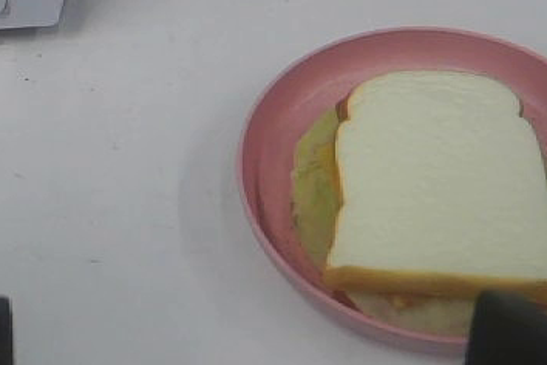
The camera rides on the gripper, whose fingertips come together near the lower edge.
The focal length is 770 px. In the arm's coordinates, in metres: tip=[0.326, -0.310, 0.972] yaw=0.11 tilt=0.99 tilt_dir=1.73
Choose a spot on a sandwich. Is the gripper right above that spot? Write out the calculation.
Sandwich: at (447, 187)
Where the gripper would land: below the image
Offset right in the image ≈ 0.093 m
Offset up in the image ≈ 0.156 m
Image right, in the arm's axes = (cos(yaw), sin(yaw)) = (cos(0.11), sin(0.11)) = (0.994, 0.110)
Image up, in the arm's axes = (-sin(yaw), cos(yaw)) = (-0.110, 0.994)
Move = offset right * image right + offset up * image up = 0.093 * (0.994, 0.110) + 0.156 * (-0.110, 0.994) = (0.075, 0.165) m
Target = tip + move = (0.326, -0.310) + (0.075, 0.165) = (0.401, -0.145) m
Length of the move = sqrt(0.075^2 + 0.165^2) = 0.181 m
Lined up (within 0.02 m)? 0.181 >= 0.02, so no
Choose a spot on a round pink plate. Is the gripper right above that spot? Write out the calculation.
Round pink plate: at (269, 156)
Where the gripper would land: below the image
Offset right in the image ≈ 0.008 m
Offset up in the image ≈ 0.206 m
Image right, in the arm's axes = (cos(yaw), sin(yaw)) = (cos(0.11), sin(0.11)) = (0.994, 0.110)
Image up, in the arm's axes = (-sin(yaw), cos(yaw)) = (-0.110, 0.994)
Move = offset right * image right + offset up * image up = 0.008 * (0.994, 0.110) + 0.206 * (-0.110, 0.994) = (-0.015, 0.206) m
Target = tip + move = (0.326, -0.310) + (-0.015, 0.206) = (0.311, -0.104) m
Length of the move = sqrt((-0.015)^2 + 0.206^2) = 0.207 m
Lined up (within 0.02 m)? 0.207 >= 0.02, so no
